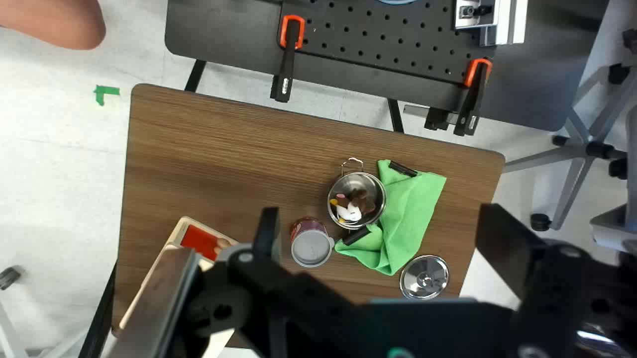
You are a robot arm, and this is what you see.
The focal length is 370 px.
does the brown table at pixel (208, 148) sit further than 800 millimetres away from the lens -> No.
In terms of distance from the camera, does point (108, 174) exceed the green cloth at pixel (410, 209)? -> Yes.
What's the extra depth of point (111, 98) beyond the metal lid at pixel (424, 277)? Roughly is fine. Don't use digits. -> Five hundred thirty-three millimetres.
From where this photo was taken, how far away is the can at pixel (312, 246)? Roughly is fine. Don't use digits. -> Six hundred one millimetres.
What's the camera depth reading for the metal pot at pixel (357, 182)? Roughly is fine. Don't use digits. -> Six hundred fifteen millimetres.
depth from camera for point (452, 23)
Roughly is fine. Don't use digits. -> Five hundred twenty-one millimetres.
the depth at point (80, 74)? Roughly is fine. Don't use digits. -> One thousand one hundred eighty-three millimetres.
Tell me the distance from the camera to point (413, 214). Roughly is fine. Don't use digits. -> Six hundred forty-two millimetres.
